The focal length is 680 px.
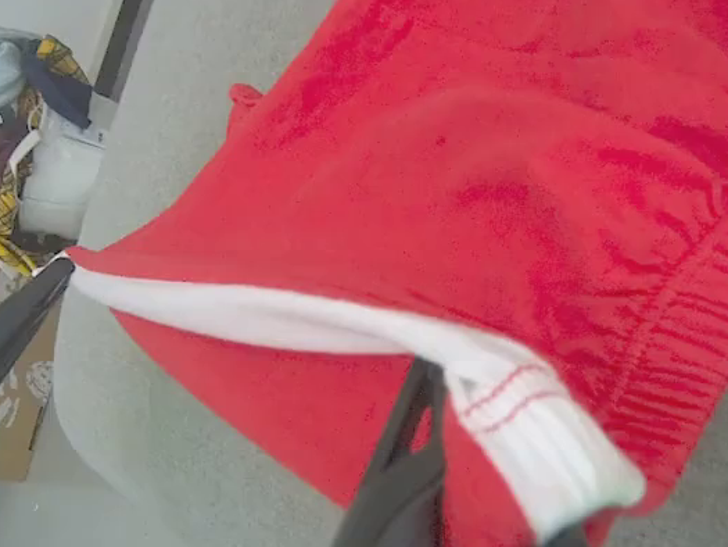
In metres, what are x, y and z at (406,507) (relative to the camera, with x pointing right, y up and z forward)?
(0.005, -0.026, 0.074)

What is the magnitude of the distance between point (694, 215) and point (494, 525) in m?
0.103

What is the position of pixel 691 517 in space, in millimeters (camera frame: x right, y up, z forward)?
(78, -58, 154)

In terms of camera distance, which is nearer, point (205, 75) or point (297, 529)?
point (297, 529)

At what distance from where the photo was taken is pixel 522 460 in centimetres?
7.3

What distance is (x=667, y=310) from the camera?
140 mm

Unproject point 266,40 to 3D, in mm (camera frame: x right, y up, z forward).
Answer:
(-52, 127, 387)

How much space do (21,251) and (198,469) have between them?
1.314 meters

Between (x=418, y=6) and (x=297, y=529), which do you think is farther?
(x=297, y=529)

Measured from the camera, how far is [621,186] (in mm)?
155

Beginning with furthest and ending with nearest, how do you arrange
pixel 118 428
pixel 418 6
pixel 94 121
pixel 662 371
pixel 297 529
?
pixel 94 121 > pixel 118 428 > pixel 297 529 > pixel 418 6 > pixel 662 371

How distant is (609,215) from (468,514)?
10.0 centimetres

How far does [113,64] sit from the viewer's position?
6.371 ft

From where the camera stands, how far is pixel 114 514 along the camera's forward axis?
4.208 ft

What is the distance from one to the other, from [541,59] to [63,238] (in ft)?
4.847

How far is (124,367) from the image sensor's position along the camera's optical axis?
0.452 m

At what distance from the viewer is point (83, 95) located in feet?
4.973

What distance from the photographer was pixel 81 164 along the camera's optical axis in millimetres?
1516

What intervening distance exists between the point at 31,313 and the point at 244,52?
18.3 cm

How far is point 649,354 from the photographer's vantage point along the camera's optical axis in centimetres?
13.9

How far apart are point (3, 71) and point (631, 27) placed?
153.5 centimetres

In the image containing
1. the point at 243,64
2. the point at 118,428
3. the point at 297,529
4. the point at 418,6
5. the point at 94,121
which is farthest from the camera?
the point at 94,121
